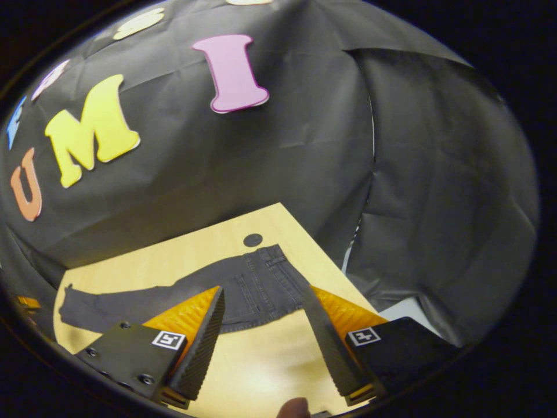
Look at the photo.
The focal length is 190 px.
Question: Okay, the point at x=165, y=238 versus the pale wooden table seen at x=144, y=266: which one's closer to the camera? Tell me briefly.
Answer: The pale wooden table seen at x=144, y=266, by the look of it.

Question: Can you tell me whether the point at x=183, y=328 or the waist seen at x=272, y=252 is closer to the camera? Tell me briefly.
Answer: Pretty sure it's the point at x=183, y=328.

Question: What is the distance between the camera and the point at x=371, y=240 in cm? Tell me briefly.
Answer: About 80.5 centimetres from the camera.

